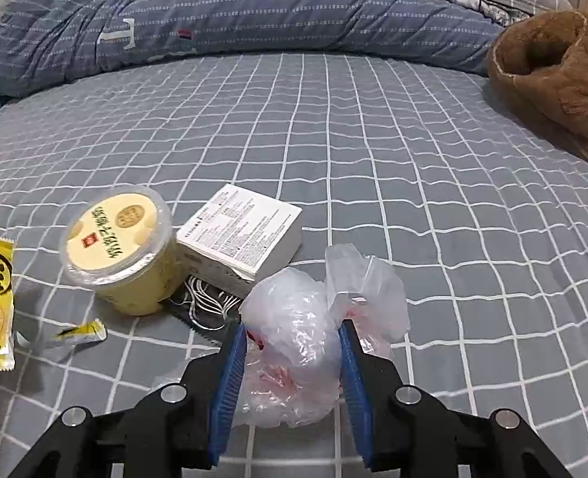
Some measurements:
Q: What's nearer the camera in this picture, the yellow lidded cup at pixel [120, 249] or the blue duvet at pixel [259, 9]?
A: The yellow lidded cup.
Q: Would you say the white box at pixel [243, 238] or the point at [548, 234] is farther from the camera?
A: The point at [548, 234].
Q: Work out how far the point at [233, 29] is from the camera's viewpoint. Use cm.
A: 67.2 cm.
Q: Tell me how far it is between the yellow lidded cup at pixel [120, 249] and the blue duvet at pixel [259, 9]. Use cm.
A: 69.2 cm.
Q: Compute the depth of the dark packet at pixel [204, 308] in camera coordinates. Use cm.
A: 23.4 cm.
